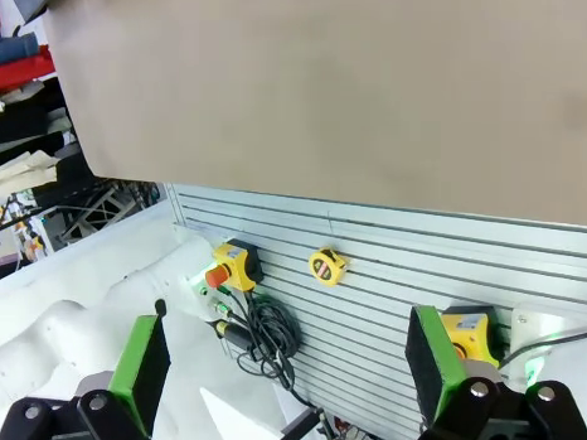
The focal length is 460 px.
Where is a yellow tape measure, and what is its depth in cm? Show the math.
Pixel: (328, 266)
Edges: (312, 254), (340, 278)
Size in the image = √((340 - 312)² + (278 - 254)²) = 37 px
Real size ≈ 5.9 cm
Depth = focal length · real size / size in the image = 460 · 5.9 / 37 = 73.4 cm
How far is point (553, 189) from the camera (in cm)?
29.0
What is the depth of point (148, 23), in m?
0.584
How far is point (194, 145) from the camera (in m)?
0.621
